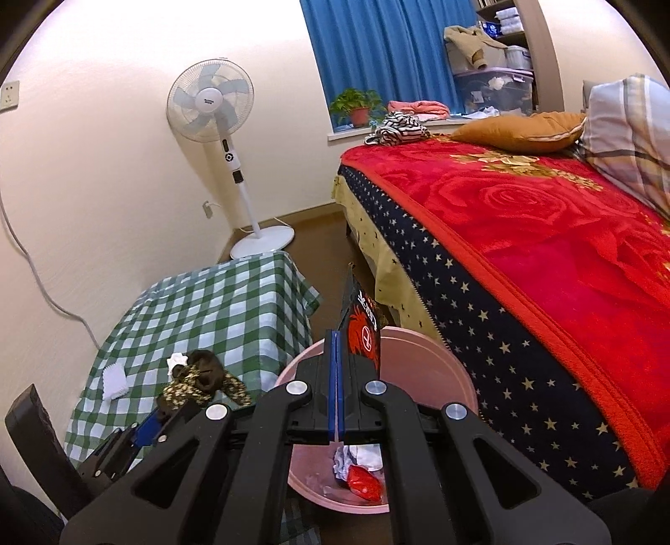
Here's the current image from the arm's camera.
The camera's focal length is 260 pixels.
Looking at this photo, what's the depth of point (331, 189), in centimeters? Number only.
157.1

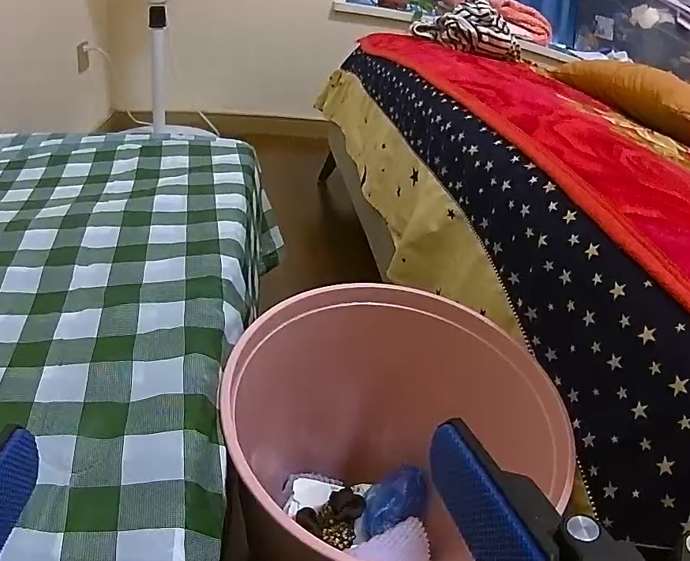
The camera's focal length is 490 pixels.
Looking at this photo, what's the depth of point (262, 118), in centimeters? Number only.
160.1

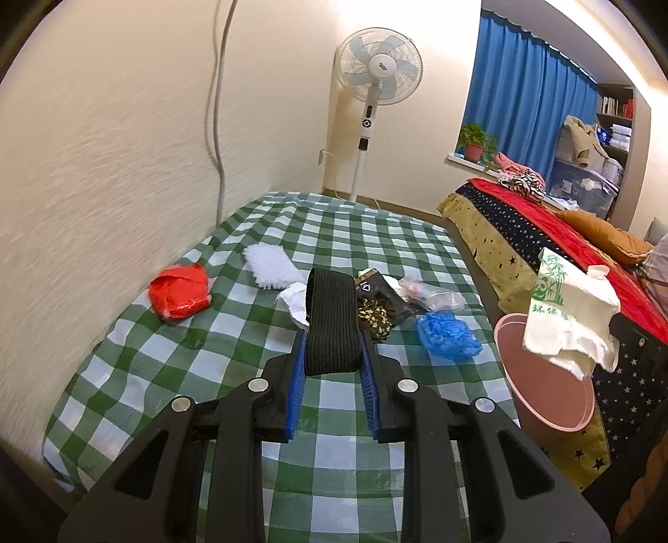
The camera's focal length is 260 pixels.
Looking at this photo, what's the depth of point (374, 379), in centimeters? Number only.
8.5

